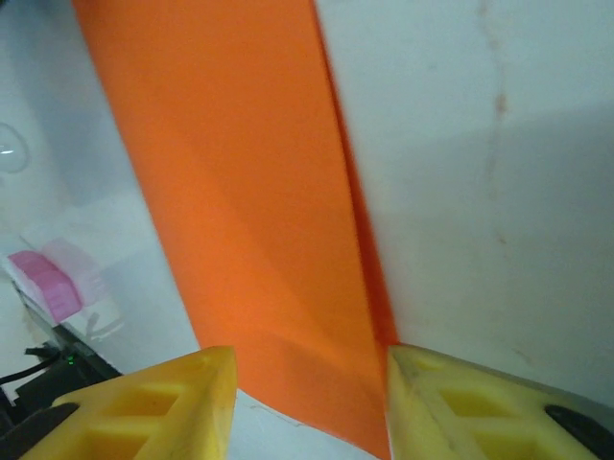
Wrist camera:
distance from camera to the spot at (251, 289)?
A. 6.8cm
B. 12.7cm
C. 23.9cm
B
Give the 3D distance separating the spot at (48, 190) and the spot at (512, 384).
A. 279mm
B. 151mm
A
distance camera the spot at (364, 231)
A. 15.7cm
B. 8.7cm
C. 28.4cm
B
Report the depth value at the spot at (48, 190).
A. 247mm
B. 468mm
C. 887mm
A
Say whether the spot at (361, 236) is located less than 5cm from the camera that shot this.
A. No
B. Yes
A
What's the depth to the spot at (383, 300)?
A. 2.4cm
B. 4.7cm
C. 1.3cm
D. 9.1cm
D
